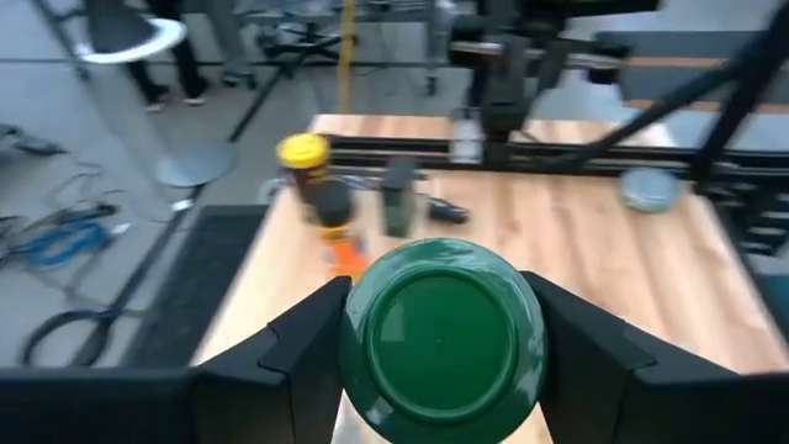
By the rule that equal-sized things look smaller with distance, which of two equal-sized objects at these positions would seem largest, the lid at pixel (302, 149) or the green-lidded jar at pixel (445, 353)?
the green-lidded jar
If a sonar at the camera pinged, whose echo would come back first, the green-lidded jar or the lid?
the green-lidded jar
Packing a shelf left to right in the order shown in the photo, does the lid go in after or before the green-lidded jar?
before
